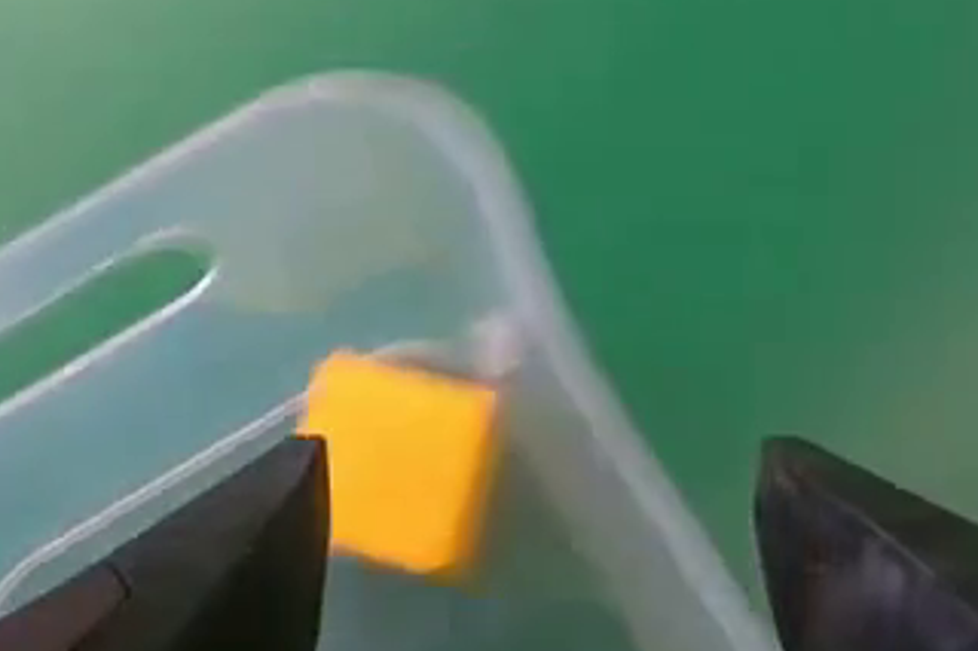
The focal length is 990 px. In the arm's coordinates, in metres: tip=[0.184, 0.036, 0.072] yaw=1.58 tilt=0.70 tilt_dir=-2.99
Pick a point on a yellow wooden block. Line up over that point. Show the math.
Yellow wooden block: pixel (404, 423)
Spot straight below the gripper: (572, 567)
Error right in the picture ≈ -0.027 m
Error up in the picture ≈ 0.019 m
Picture right, in the arm's axes = (cos(yaw), sin(yaw)) = (cos(1.58), sin(1.58)) = (-0.009, 1.000)
Picture up, in the arm's axes = (-sin(yaw), cos(yaw)) = (-1.000, -0.009)
Move = error right × picture right + error up × picture up = -0.027 × (-0.009, 1.000) + 0.019 × (-1.000, -0.009) = (-0.019, -0.027) m
Goal = tip + move = (0.184, 0.036) + (-0.019, -0.027) = (0.165, 0.009) m
Distance to move = √((-0.019)² + (-0.027)²) = 0.033 m
Lined up to begin with (within 0.02 m)? 0.033 ≥ 0.02, so no
